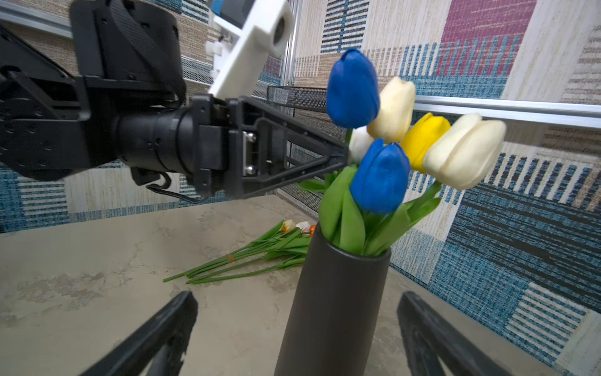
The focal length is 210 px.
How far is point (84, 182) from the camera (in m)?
0.54
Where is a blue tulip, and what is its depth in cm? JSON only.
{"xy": [378, 185], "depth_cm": 13.6}
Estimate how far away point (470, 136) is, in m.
0.12
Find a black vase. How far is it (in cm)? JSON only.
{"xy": [330, 326], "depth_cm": 18.2}
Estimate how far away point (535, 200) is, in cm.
38.6
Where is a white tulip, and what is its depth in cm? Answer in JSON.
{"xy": [460, 158], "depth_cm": 12.3}
